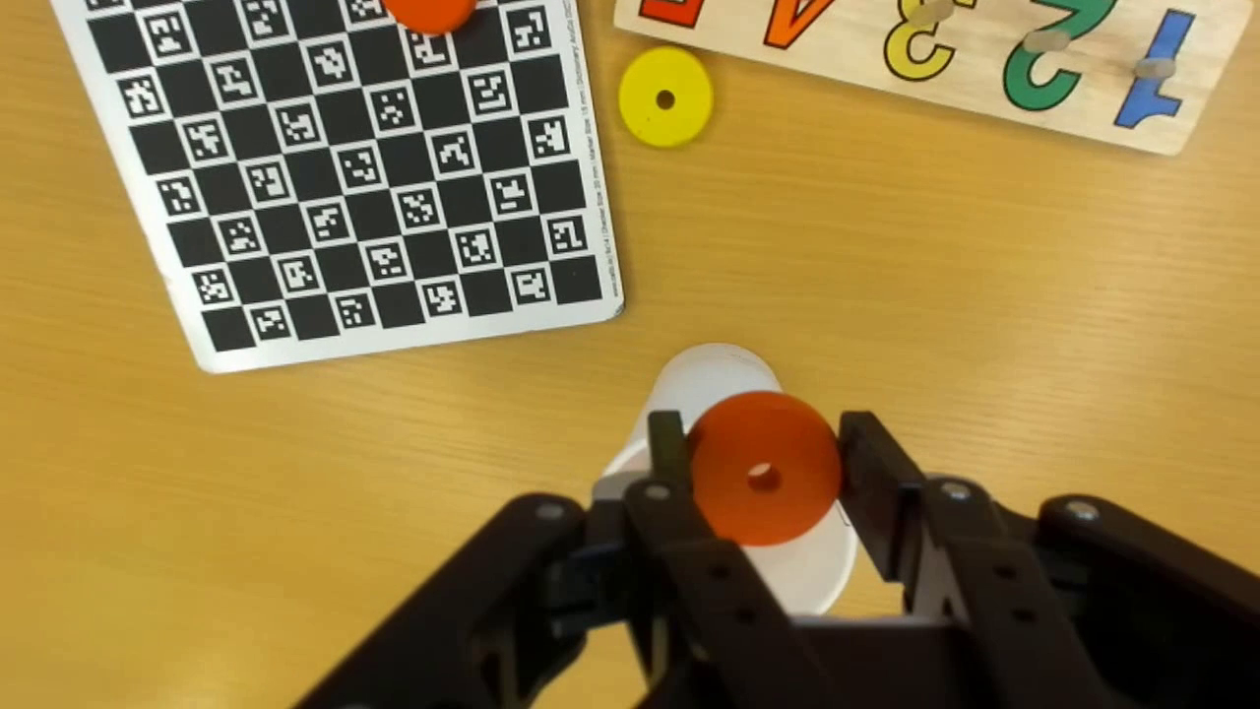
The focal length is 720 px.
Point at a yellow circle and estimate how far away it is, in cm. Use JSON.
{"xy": [666, 87], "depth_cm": 27.7}
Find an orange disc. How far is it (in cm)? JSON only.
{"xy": [759, 439], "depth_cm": 16.3}
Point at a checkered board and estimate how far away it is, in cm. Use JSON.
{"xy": [360, 165], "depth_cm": 29.7}
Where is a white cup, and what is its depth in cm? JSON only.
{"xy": [802, 567], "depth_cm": 24.6}
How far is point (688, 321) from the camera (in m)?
0.323
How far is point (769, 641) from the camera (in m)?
0.083
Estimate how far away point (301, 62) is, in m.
0.283
